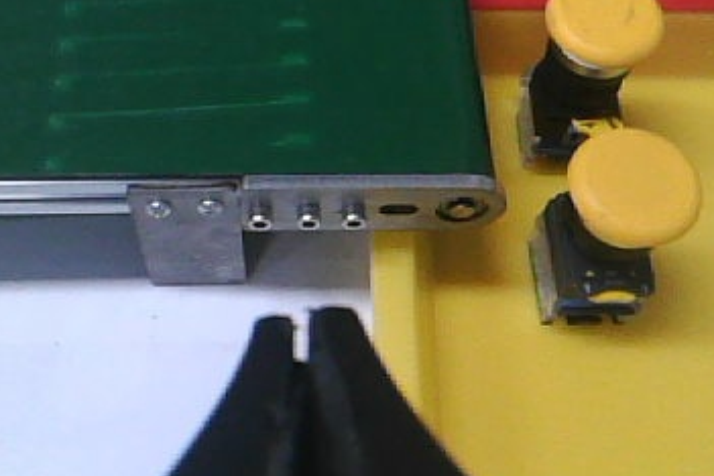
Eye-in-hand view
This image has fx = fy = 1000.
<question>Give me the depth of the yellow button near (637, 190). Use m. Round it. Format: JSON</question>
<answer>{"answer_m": 0.29}</answer>
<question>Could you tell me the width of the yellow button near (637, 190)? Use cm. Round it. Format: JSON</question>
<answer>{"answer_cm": 4}</answer>
